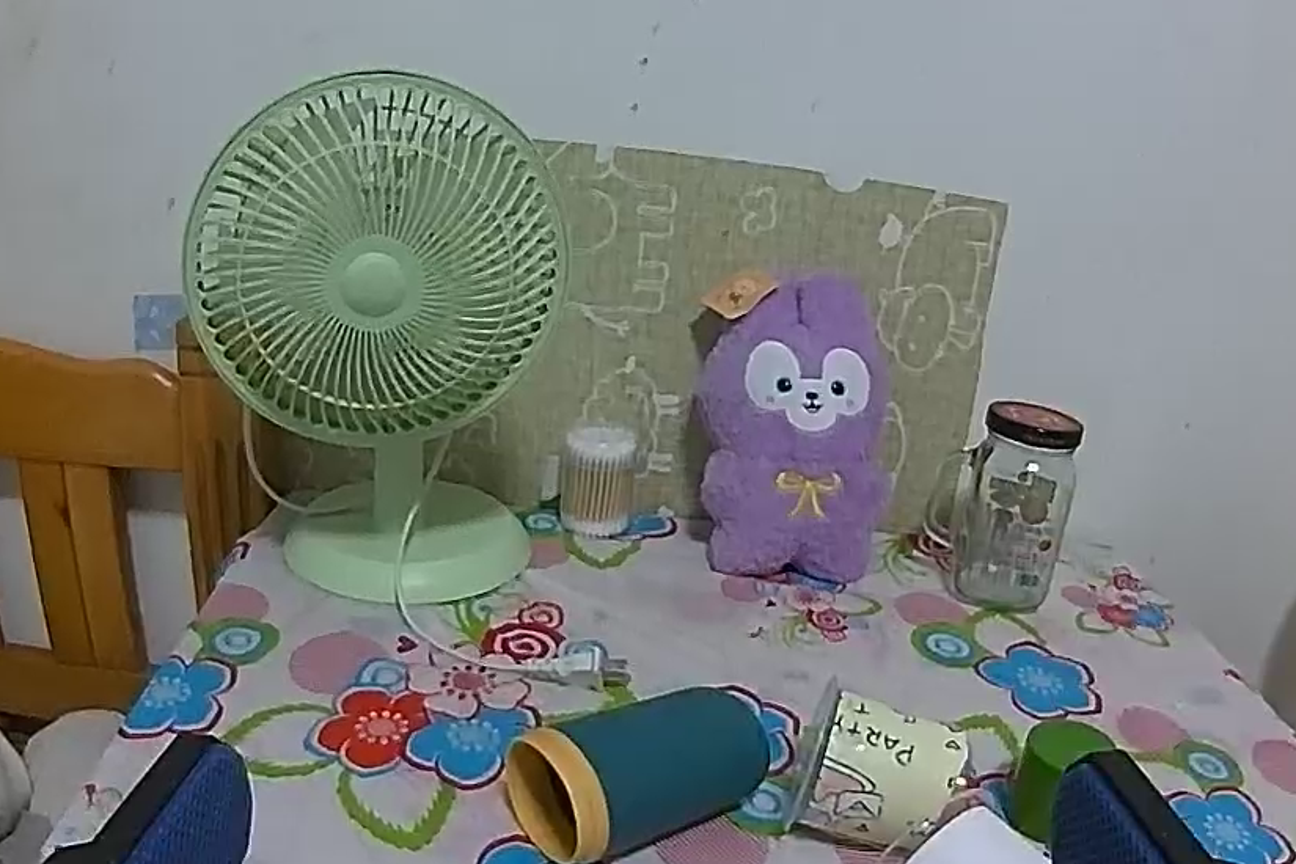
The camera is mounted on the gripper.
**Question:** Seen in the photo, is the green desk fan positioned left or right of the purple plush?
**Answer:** left

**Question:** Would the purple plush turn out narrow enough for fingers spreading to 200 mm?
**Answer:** Yes.

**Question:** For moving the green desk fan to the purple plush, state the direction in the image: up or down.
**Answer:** down

